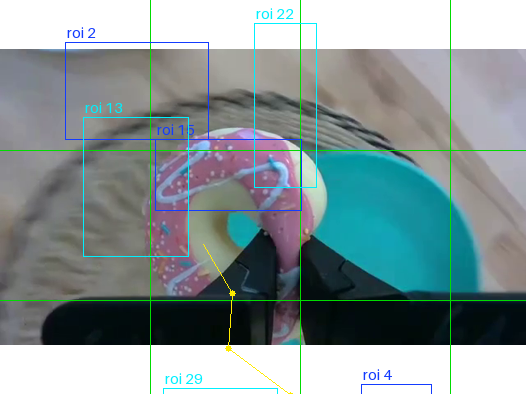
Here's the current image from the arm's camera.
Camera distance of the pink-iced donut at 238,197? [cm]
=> 9.4
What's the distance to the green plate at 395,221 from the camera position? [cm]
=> 20.0
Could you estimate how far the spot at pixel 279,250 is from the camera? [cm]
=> 8.5
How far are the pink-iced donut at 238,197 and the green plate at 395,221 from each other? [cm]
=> 15.3
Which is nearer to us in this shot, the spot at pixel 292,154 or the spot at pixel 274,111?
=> spot at pixel 292,154
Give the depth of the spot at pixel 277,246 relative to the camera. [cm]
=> 8.6
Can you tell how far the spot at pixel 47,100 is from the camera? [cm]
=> 17.6
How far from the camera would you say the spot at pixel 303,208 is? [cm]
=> 8.7
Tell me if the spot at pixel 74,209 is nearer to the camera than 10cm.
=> No
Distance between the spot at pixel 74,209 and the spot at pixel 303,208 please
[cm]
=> 17.0
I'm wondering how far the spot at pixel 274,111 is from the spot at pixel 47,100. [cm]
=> 15.2
